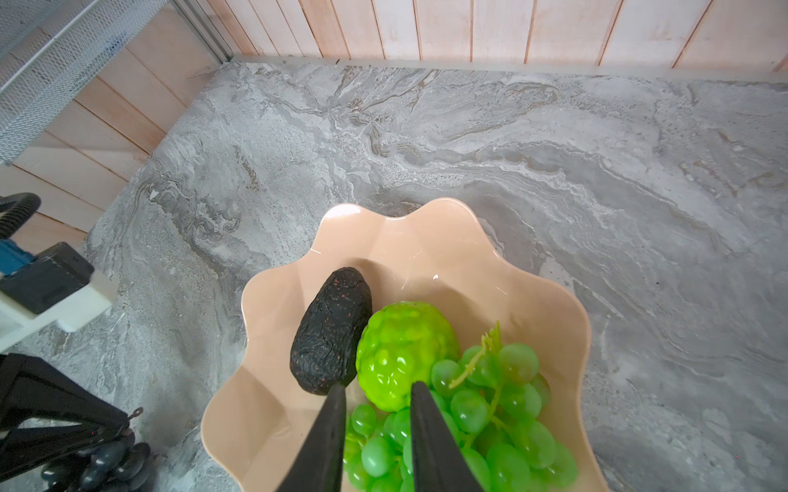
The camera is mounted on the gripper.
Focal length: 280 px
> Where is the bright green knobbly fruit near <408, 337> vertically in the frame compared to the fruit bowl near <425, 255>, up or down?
Down
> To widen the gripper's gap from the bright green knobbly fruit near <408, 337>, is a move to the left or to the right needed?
Left
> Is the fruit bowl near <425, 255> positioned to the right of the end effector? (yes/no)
Yes
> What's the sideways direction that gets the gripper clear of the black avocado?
Right
